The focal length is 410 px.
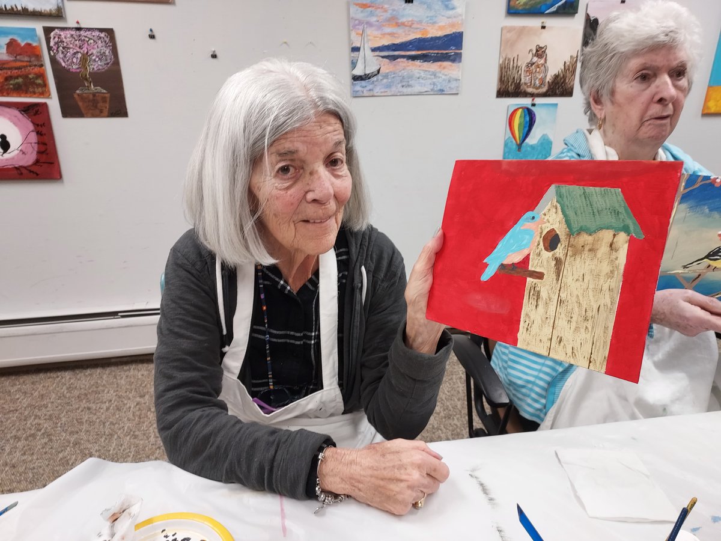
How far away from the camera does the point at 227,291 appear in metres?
0.91

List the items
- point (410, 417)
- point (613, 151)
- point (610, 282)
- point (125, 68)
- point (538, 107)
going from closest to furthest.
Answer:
point (610, 282)
point (410, 417)
point (613, 151)
point (125, 68)
point (538, 107)

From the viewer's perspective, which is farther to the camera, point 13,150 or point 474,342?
point 13,150

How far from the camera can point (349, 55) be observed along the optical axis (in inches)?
79.7

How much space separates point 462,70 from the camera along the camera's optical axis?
2131mm

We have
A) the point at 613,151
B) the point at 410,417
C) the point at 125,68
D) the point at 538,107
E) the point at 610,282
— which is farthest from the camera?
the point at 538,107

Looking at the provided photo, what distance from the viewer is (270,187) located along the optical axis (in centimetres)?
83

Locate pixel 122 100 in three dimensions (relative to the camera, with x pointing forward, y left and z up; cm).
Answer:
(193, 113, 81)

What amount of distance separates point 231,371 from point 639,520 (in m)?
0.82

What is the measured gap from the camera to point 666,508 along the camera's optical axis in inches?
25.5

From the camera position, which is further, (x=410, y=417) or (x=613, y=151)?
(x=613, y=151)

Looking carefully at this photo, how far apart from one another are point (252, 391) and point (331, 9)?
180 centimetres

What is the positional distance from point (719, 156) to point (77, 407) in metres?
3.86

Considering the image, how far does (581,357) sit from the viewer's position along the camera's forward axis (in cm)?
59

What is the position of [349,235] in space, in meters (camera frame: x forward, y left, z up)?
(1.03, 0.03, 0.09)

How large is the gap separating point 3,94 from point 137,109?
562mm

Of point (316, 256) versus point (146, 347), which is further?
point (146, 347)

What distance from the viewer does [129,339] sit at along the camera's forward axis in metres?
2.29

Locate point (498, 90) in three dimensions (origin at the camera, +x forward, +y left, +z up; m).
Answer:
(2.19, -0.74, 0.96)

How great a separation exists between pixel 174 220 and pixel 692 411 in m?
2.26

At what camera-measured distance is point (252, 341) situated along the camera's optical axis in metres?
0.98

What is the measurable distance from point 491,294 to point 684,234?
18.9 inches

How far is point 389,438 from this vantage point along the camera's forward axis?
3.14 ft
